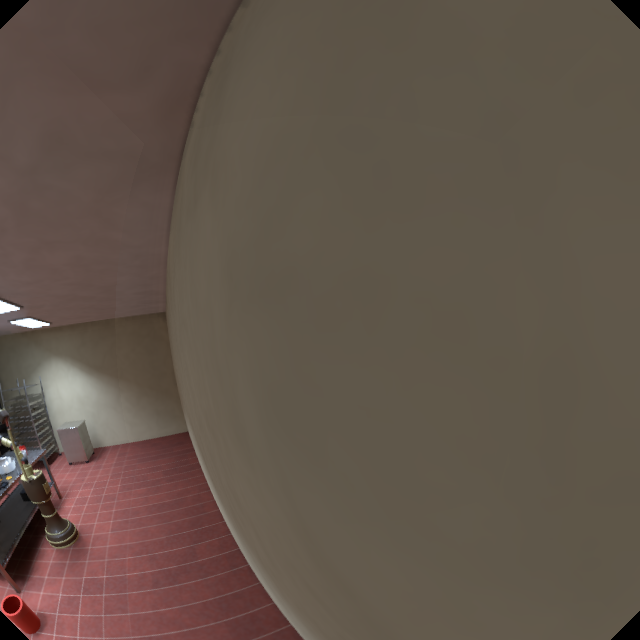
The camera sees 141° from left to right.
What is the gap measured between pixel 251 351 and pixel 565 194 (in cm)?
31.6

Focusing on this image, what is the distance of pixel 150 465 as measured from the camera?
3948 millimetres

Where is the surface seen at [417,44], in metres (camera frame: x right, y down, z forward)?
(0.051, -0.145, 0.074)

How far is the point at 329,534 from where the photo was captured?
0.21 meters

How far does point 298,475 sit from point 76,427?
668.7cm

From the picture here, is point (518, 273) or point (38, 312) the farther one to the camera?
point (38, 312)

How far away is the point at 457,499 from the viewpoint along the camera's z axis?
0.10m

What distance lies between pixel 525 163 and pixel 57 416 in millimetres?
8329

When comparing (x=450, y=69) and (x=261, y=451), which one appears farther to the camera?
(x=261, y=451)

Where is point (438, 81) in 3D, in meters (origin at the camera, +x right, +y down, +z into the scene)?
(0.055, -0.111, 0.076)

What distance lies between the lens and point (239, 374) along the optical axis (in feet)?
1.22

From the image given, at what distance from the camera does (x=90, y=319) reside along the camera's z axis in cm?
463.4

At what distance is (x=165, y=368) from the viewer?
234.39 inches

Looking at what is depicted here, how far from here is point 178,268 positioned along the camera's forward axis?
45.39 inches

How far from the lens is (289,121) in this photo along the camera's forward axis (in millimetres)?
182

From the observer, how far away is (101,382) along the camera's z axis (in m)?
4.89

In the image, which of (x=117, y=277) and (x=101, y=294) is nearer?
(x=117, y=277)

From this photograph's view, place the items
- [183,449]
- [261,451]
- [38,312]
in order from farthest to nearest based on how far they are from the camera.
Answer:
[183,449] > [38,312] > [261,451]

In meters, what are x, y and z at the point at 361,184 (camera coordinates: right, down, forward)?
(0.023, -0.075, 0.130)

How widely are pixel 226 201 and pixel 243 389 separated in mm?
283

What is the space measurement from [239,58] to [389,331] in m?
0.56

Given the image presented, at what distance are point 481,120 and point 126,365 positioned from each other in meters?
7.42

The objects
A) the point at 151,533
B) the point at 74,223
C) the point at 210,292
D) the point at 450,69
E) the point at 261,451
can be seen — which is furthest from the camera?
the point at 151,533
